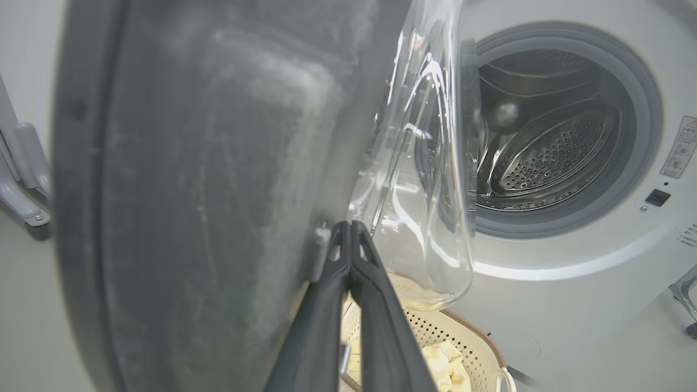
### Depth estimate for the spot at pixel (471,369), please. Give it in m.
0.498 meters.

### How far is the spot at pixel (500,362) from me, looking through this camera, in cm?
Estimated at 45.2 centimeters.

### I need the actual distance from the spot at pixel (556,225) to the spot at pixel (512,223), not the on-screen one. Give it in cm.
6.4 centimeters

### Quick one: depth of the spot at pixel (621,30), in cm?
I'd estimate 30.6 centimeters.

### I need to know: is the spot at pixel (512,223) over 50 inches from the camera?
no

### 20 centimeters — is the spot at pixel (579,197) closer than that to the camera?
no

